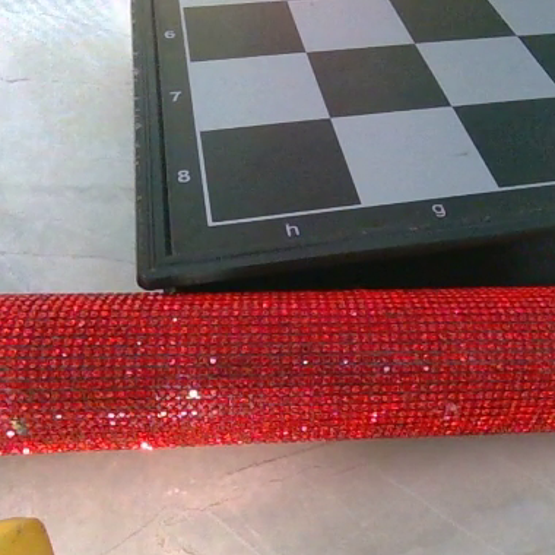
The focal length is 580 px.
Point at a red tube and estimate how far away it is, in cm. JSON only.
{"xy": [257, 365], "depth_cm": 12.5}
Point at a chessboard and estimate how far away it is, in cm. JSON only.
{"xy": [491, 100], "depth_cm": 18.6}
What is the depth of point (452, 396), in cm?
13.0
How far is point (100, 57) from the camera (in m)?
0.268
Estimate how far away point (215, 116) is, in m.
0.174
